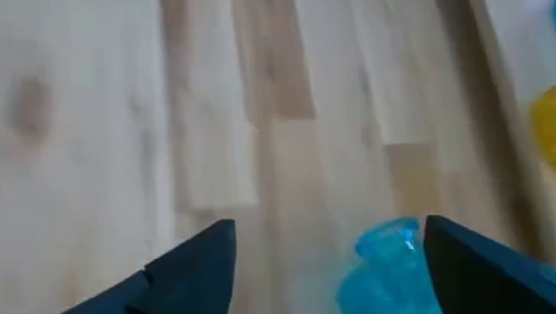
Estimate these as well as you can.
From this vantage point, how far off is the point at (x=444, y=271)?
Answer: around 9cm
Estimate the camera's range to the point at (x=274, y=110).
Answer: around 24cm
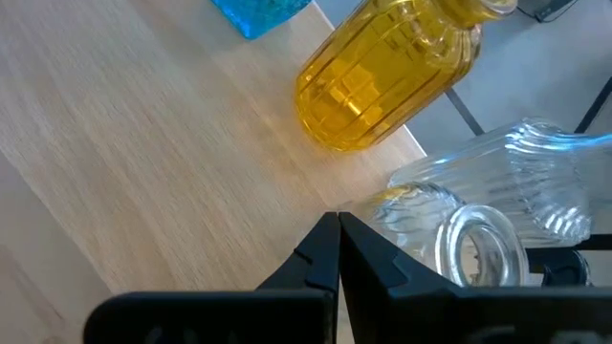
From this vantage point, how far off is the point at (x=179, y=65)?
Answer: around 17cm
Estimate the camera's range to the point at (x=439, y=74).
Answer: around 13cm
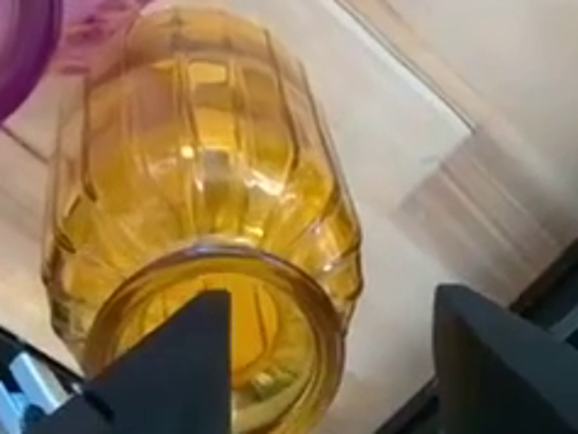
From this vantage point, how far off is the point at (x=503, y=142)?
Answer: around 22cm
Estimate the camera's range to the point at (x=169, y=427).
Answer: around 7cm
